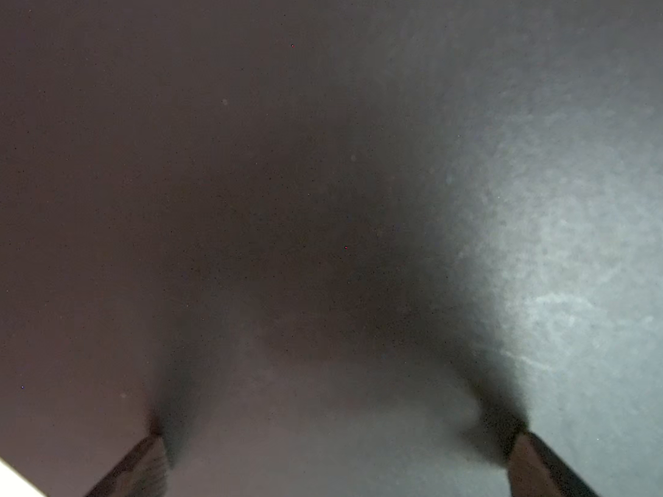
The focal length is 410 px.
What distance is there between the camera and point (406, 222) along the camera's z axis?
2.94 inches

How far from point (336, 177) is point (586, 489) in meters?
0.071

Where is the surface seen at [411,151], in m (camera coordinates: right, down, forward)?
(0.014, -0.016, 0.069)

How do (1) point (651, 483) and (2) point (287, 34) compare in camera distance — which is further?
(1) point (651, 483)

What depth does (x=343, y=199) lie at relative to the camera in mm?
73

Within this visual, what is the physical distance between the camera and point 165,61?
63 millimetres

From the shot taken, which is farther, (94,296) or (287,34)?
(94,296)

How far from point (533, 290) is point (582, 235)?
13 mm

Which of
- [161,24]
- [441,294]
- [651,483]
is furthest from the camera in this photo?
[651,483]

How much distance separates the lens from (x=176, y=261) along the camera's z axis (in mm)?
77

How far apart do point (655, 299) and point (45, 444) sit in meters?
0.136

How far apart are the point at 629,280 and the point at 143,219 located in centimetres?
9.2

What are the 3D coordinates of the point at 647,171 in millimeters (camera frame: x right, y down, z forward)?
(54, -12, 69)

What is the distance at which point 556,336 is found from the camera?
8.5 centimetres

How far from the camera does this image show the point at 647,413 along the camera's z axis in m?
0.094

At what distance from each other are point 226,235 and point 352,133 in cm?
2.9

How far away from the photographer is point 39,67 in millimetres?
63

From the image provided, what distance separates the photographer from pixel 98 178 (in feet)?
0.235

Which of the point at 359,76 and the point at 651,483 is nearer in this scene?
the point at 359,76

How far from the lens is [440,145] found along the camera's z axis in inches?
2.69

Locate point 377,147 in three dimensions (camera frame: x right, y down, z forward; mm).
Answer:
(8, -16, 68)

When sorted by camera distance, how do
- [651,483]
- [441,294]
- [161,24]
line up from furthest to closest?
1. [651,483]
2. [441,294]
3. [161,24]
